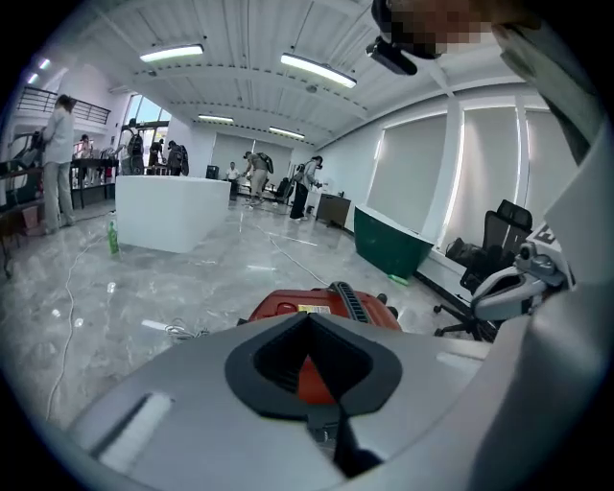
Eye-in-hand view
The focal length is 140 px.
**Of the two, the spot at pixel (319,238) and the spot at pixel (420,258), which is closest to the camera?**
the spot at pixel (420,258)

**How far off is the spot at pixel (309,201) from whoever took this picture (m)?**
5.18 m

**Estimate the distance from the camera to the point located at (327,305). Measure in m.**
0.24 m

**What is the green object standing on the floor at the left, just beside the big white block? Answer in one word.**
Bottle

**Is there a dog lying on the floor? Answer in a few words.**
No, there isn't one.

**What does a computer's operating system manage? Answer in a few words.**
Its hardware and running programs

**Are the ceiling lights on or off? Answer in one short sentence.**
The ceiling lights are on.

